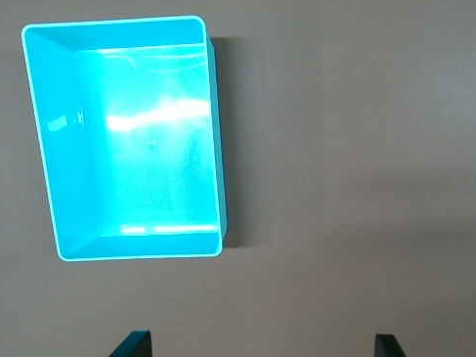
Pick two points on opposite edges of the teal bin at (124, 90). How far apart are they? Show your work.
Real size ≈ 32.6 cm
Opposite edges: (116, 20), (133, 257)
Apparent size = √((133 - 116)² + (257 - 20)²) = 238 px
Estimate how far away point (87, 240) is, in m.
0.610
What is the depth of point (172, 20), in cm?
47.4
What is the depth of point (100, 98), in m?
0.597
